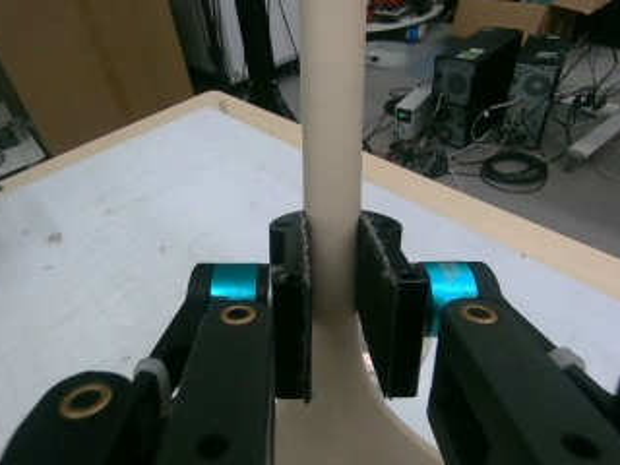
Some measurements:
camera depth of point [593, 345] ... 13.3 inches.
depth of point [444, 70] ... 64.0 inches.
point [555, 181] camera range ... 60.7 inches.
